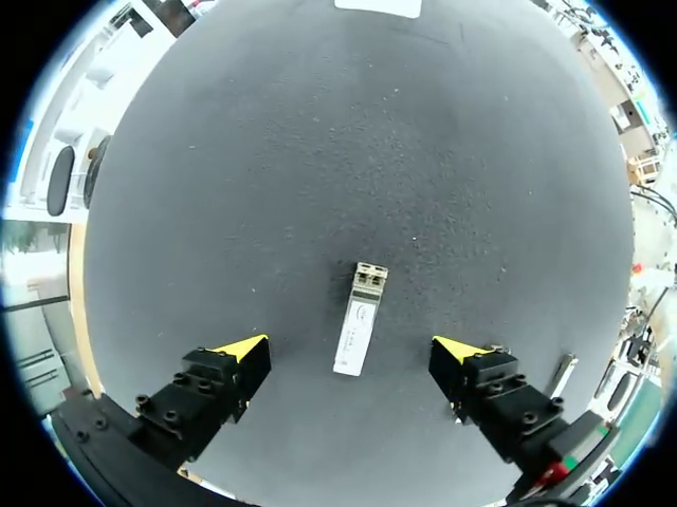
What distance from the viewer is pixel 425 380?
0.353 ft

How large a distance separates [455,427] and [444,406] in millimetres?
28

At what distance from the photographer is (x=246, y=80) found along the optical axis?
0.108m

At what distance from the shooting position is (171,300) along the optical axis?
0.360 ft

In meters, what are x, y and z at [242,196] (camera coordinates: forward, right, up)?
(0.108, -0.058, 0.033)

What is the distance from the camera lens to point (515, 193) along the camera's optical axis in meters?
0.105

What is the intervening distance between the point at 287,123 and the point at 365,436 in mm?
197

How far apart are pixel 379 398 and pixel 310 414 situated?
4.3cm

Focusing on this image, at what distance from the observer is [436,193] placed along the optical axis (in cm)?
10.7

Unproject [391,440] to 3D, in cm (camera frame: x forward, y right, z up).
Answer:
(10.8, 2.8, -12.0)

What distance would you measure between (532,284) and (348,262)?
119 millimetres

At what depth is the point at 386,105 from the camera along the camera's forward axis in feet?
0.348

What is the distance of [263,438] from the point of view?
109 mm

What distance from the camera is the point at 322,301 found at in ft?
0.355

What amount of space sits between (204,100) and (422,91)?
0.155m

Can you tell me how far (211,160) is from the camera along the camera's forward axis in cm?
10.9

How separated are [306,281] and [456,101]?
145 millimetres

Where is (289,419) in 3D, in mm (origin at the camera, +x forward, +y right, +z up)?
(109, -37, -101)
